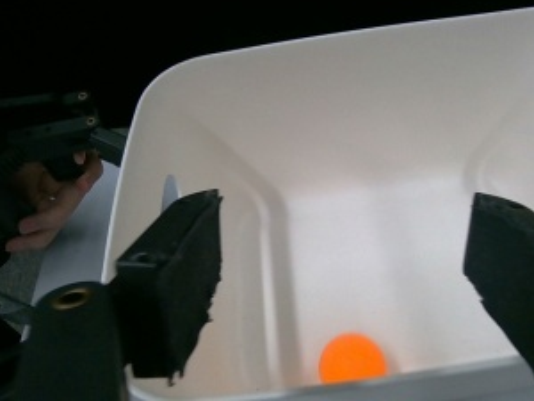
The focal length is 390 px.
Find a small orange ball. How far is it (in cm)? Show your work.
Pixel: (351, 360)
Edge pixels: (321, 358), (383, 358)
Apparent size = 383 - 321 = 62 px
Real size ≈ 3.8 cm
Depth = focal length * real size / apparent size = 390 * 3.8 / 62 = 23.9 cm
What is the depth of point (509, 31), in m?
0.228
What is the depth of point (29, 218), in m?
0.264
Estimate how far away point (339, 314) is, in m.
0.271
